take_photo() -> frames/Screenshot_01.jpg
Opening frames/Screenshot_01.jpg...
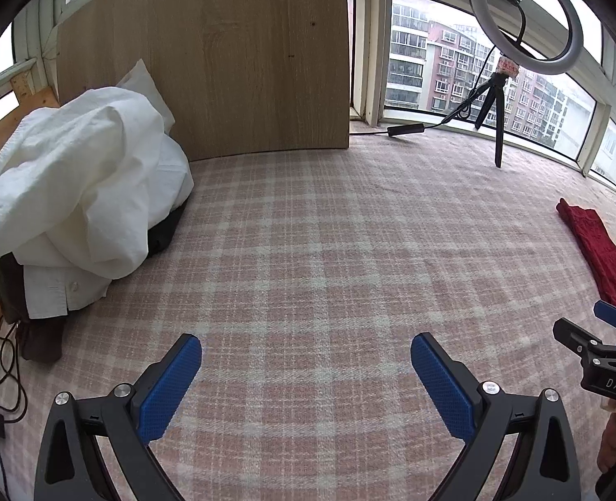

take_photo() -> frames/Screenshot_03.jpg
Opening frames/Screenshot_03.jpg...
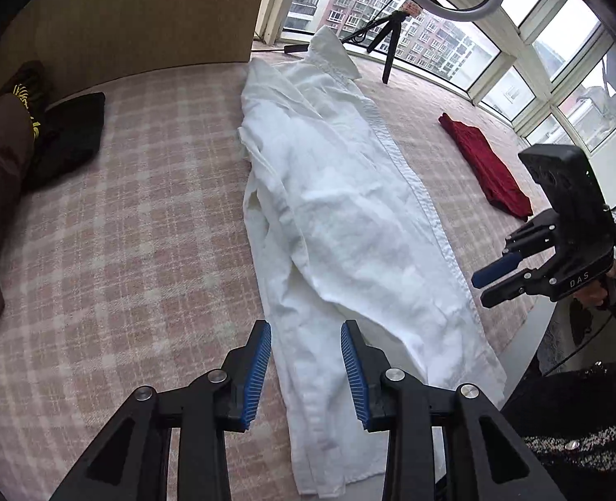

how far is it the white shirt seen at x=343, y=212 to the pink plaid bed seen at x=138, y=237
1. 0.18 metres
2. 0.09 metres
1.
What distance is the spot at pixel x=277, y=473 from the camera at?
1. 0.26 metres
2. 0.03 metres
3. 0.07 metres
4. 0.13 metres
4.
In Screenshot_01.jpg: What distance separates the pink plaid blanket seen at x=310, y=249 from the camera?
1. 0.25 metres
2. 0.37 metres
1.
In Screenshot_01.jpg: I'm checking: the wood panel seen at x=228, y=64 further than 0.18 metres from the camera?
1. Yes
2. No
1.
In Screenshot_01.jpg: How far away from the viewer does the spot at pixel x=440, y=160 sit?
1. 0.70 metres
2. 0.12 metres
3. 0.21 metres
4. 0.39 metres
4.
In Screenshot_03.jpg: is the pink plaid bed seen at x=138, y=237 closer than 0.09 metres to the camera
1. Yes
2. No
2.
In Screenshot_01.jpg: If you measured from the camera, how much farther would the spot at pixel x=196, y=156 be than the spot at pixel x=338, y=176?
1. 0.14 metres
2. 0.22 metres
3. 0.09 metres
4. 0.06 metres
4.
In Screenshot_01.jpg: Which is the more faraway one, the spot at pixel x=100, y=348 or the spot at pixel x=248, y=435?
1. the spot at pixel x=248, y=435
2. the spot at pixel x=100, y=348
2.
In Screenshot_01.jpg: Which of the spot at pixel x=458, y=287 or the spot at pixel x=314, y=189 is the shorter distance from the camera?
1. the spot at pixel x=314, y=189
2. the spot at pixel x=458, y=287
2.
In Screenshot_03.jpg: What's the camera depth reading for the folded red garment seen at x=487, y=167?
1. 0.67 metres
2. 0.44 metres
2.
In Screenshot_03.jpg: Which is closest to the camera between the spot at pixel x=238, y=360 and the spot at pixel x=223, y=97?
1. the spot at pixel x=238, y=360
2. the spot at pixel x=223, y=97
1.
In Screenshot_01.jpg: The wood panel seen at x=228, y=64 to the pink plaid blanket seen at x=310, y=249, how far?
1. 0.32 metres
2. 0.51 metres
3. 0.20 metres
1.
